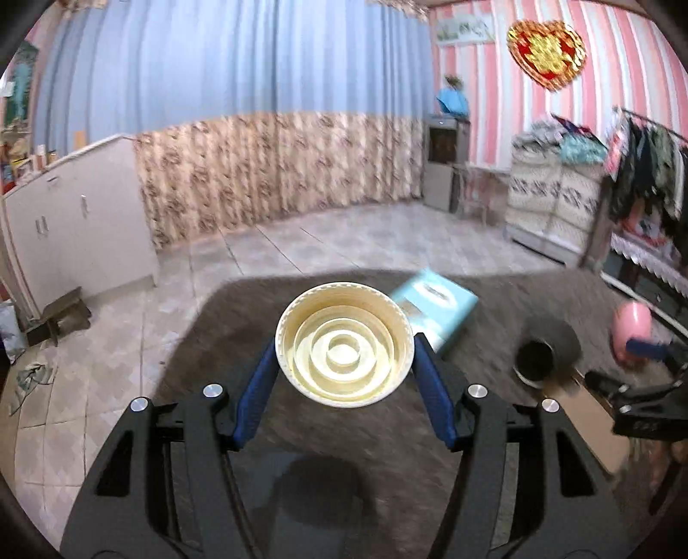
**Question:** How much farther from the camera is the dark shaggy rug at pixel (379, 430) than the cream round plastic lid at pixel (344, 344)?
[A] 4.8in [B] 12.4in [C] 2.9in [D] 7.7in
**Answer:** C

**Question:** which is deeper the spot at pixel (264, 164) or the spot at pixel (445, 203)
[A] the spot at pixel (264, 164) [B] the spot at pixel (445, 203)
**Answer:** B

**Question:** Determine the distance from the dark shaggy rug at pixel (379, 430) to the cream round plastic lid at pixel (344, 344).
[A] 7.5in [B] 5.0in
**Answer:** B

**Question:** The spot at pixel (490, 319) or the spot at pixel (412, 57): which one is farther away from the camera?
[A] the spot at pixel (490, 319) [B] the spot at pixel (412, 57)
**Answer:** B

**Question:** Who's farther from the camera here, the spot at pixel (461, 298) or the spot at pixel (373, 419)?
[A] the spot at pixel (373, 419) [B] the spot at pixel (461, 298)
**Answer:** B

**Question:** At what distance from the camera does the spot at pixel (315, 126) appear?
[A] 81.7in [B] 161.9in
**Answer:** A

